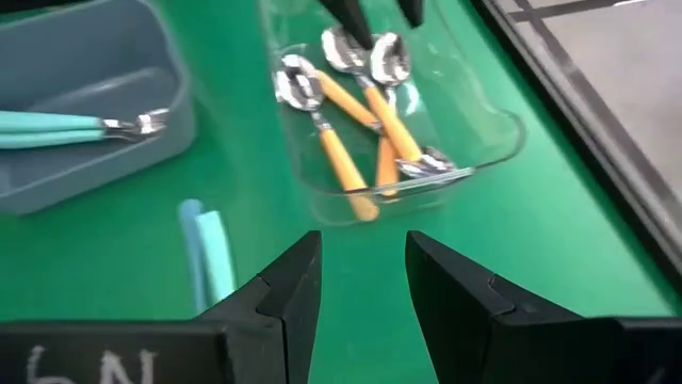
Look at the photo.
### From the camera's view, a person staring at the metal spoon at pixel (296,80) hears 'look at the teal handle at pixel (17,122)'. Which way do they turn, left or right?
Left

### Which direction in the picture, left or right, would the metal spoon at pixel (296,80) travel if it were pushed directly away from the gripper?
Left

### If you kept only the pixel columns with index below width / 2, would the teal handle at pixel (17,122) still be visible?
Yes

